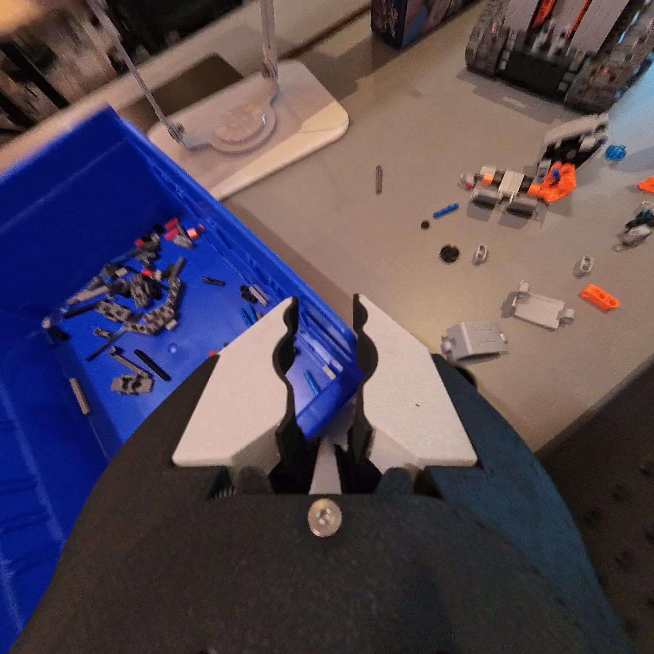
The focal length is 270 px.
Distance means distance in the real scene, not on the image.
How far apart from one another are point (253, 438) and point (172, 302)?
0.240 m

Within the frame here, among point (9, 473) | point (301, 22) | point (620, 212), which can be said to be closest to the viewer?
point (9, 473)

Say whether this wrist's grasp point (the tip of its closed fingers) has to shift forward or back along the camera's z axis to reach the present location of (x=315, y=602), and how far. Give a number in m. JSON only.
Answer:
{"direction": "back", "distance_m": 0.112}

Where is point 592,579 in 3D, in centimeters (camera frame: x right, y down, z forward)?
(4.4, 4.2, 4.5)

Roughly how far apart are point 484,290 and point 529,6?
0.258 m

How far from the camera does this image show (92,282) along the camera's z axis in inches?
11.16

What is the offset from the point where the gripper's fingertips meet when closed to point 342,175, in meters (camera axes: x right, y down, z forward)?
(0.017, -0.147, 0.144)

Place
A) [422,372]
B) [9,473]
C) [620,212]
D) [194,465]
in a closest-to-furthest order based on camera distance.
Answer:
[194,465]
[422,372]
[9,473]
[620,212]

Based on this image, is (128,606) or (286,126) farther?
(286,126)

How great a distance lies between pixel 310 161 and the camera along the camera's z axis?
1.012 feet

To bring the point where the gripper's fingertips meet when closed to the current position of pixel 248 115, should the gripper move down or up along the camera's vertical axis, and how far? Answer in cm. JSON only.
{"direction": "up", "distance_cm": 23.8}

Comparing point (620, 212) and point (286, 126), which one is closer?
point (620, 212)

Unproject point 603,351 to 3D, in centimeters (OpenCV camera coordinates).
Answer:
(20.5, 1.8, 20.4)

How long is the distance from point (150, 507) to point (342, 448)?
0.551 ft

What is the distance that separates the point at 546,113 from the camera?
28.5 cm

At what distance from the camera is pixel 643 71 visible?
11.08 inches

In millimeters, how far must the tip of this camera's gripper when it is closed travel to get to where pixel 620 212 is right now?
281

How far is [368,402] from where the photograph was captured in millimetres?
76

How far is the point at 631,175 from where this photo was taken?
24.8cm

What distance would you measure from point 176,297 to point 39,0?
0.655 feet

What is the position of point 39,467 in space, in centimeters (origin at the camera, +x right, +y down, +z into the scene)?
(-19.3, 9.4, 18.4)

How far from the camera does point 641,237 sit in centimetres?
21.9

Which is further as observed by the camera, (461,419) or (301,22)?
(301,22)

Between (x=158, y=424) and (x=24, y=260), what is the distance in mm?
289

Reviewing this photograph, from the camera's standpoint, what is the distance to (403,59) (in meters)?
0.343

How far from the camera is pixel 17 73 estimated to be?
1667 millimetres

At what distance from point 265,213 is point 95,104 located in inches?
14.19
